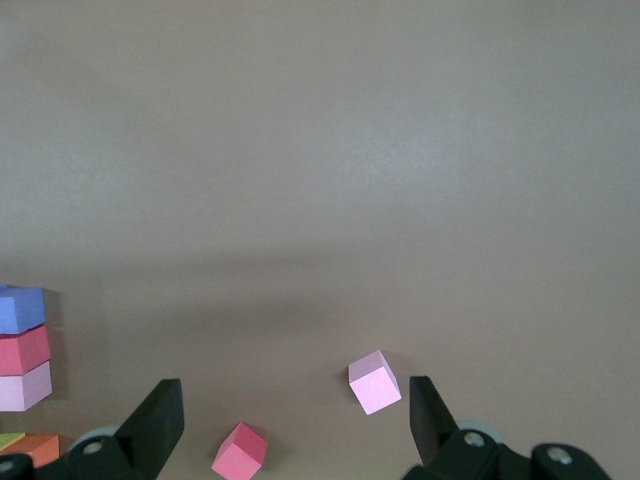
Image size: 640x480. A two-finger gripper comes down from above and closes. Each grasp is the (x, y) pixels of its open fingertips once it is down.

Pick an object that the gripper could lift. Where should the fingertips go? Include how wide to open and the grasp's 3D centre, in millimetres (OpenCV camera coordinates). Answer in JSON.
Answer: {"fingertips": [[351, 392], [396, 370]], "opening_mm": 80, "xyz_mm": [82, 223, 615]}

